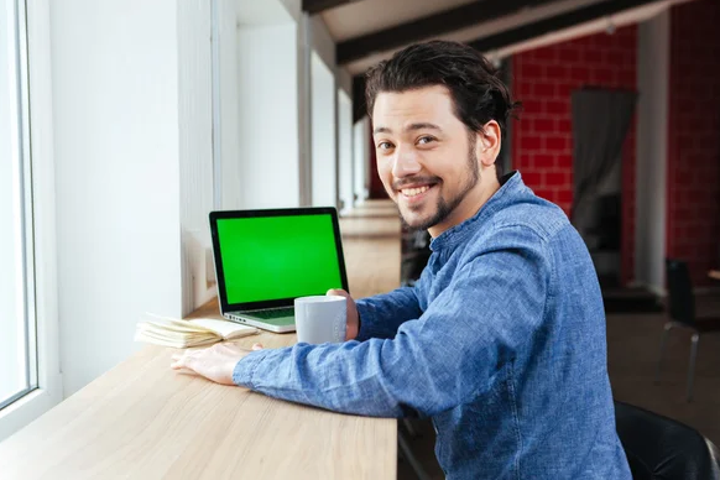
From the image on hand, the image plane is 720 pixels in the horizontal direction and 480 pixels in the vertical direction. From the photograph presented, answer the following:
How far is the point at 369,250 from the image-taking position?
4019 millimetres

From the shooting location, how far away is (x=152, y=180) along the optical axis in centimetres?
198

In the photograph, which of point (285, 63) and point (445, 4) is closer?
point (285, 63)

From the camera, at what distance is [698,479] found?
45.5 inches

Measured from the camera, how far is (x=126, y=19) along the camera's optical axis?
1926mm

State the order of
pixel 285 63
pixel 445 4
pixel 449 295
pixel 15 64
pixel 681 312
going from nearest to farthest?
pixel 449 295
pixel 15 64
pixel 285 63
pixel 681 312
pixel 445 4

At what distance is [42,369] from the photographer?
185 cm

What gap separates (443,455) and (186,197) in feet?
3.41

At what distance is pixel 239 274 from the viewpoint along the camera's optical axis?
6.94 feet

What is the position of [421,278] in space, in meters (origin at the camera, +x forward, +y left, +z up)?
(1.75, -0.14, -0.09)

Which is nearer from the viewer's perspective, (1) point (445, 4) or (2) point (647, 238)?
(1) point (445, 4)

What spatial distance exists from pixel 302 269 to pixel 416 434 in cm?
184

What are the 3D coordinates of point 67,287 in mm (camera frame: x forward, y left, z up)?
(1968, 731, -119)

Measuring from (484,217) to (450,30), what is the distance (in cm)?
446

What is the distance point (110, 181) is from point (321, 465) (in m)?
1.18

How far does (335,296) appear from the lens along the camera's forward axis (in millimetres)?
1716

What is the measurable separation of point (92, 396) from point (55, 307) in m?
0.62

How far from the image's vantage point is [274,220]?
2224mm

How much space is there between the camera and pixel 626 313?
7521mm

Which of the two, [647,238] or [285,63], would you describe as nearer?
[285,63]

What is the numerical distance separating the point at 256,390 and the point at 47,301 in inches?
31.1

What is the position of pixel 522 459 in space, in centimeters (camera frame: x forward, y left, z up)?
(124, -26, -35)

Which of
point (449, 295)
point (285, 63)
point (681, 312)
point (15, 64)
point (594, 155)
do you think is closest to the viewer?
point (449, 295)
